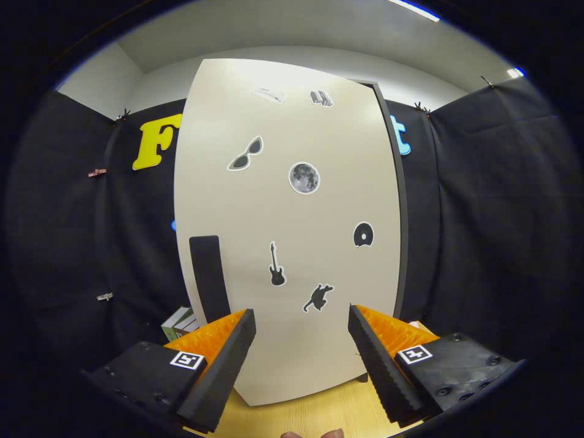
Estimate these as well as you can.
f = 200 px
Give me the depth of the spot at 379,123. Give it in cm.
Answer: 32.5cm
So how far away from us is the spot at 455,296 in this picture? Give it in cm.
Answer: 81.3cm
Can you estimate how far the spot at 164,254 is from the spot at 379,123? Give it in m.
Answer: 0.942m
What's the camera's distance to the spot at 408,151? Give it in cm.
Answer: 95.5cm
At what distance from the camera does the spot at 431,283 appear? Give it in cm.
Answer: 100.6cm
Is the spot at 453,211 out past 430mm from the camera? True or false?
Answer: true
